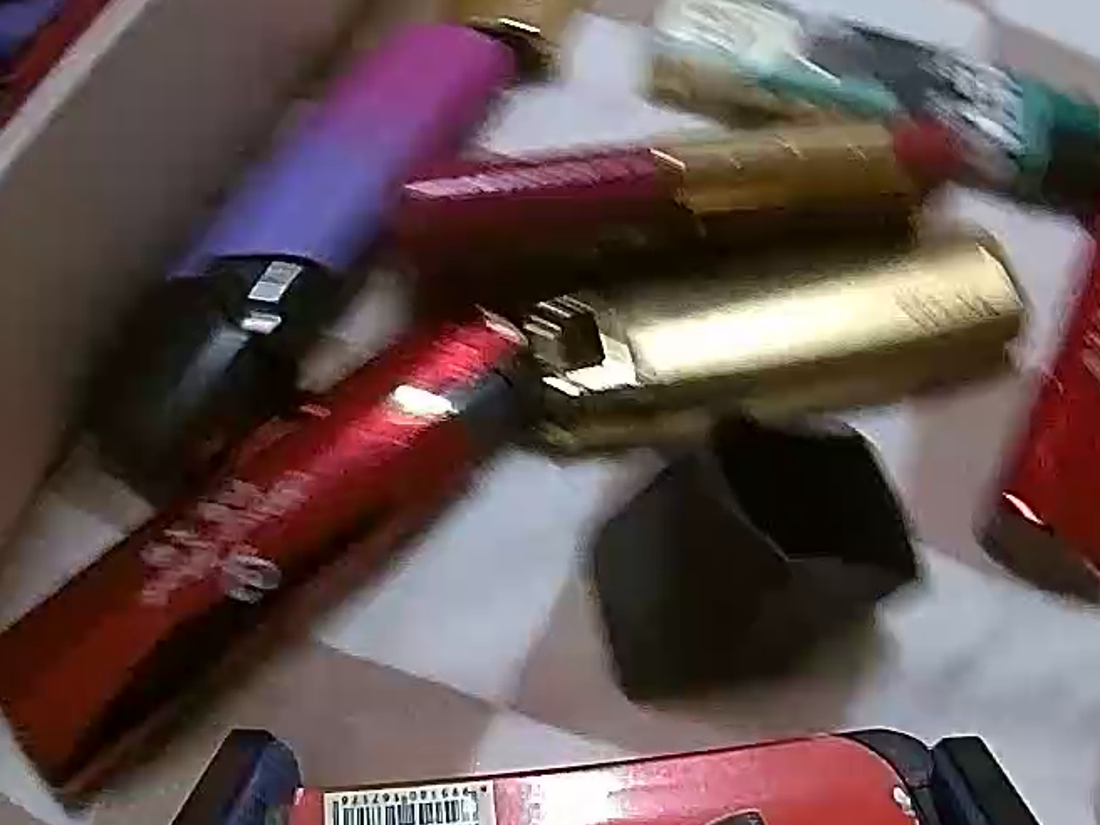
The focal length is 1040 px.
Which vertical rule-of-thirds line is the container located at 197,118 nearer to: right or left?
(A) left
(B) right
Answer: A
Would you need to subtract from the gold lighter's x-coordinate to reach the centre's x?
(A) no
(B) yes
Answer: B
